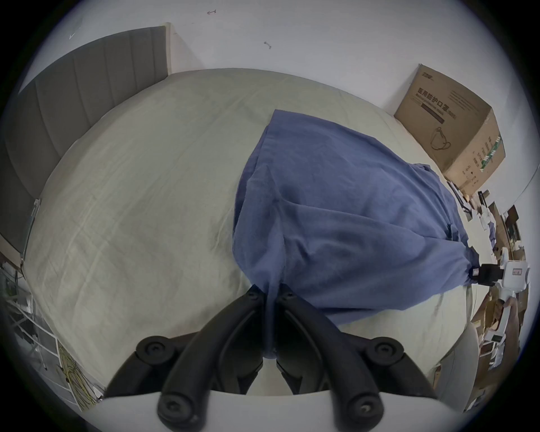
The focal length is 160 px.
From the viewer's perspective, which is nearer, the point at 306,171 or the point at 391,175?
the point at 306,171

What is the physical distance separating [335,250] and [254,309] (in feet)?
0.342

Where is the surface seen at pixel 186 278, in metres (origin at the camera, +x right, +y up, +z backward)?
(-0.073, -0.054, -0.119)

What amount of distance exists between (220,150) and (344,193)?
180mm

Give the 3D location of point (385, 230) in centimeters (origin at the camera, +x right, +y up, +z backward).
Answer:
(14.0, -1.7, -16.3)

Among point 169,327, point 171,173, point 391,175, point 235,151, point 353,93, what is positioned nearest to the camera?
point 169,327

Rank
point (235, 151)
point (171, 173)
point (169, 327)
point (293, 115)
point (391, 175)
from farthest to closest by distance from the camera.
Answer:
point (293, 115) > point (391, 175) > point (235, 151) > point (171, 173) > point (169, 327)

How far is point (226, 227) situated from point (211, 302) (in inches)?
2.79

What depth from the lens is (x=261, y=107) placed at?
306 millimetres

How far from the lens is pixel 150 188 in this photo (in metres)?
0.158

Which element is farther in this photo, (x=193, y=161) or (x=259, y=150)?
(x=259, y=150)

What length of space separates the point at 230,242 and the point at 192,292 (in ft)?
0.190

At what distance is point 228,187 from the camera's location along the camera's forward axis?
0.176 meters

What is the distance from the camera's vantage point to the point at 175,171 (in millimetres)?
177

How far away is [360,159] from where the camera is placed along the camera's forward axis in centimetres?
23.9

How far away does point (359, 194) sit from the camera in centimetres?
19.6

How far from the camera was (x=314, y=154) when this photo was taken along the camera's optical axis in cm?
22.5

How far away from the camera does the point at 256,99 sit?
0.333 metres

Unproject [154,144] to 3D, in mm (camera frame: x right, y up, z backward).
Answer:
(-190, 118, -200)

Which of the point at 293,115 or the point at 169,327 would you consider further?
the point at 293,115

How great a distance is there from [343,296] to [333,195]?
11.8cm

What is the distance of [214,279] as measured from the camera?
125mm

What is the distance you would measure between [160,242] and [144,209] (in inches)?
1.97
